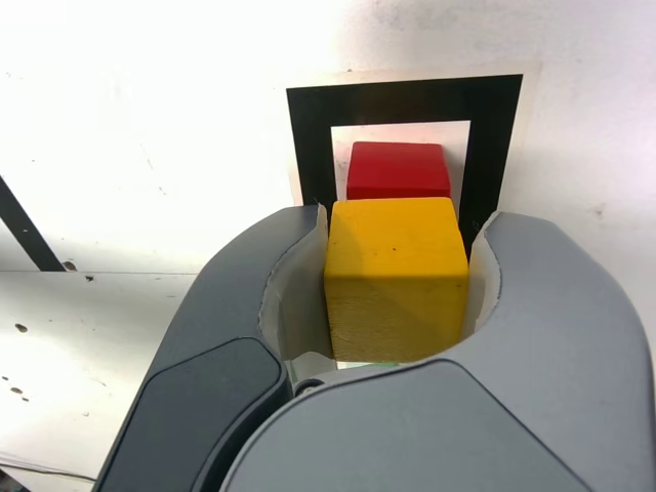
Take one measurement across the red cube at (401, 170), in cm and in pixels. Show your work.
Physical span ≈ 4.0 cm
Edge pixels: (349, 170), (447, 170)
Apparent span = 447 - 349 = 98 px
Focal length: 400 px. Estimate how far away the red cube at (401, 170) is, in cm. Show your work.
Depth = focal length × physical span / apparent span = 400 × 4.0 / 98 = 16.3 cm
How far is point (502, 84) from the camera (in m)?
0.163
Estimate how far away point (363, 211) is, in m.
0.130
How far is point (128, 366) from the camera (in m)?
0.334
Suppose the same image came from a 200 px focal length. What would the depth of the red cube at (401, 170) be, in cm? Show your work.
Depth = focal length × physical span / apparent span = 200 × 4.0 / 98 = 8.2 cm
